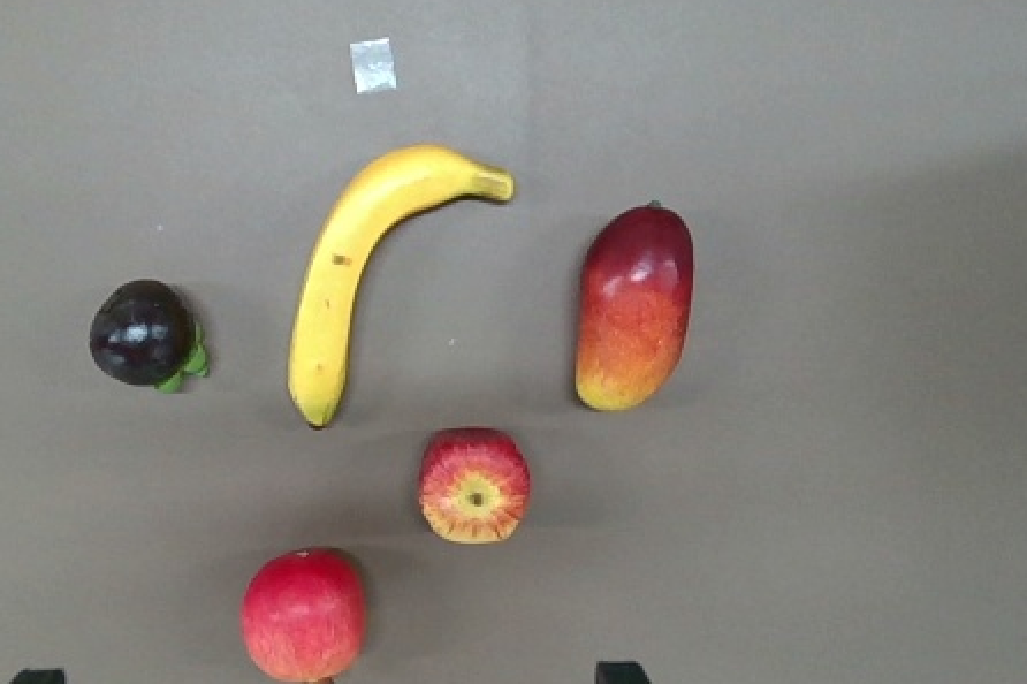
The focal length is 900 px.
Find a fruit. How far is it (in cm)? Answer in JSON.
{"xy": [475, 475], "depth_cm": 50.9}
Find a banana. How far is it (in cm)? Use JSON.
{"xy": [415, 178], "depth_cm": 50.8}
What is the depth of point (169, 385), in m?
0.555
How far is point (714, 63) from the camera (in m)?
0.524
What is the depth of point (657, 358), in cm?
50.5
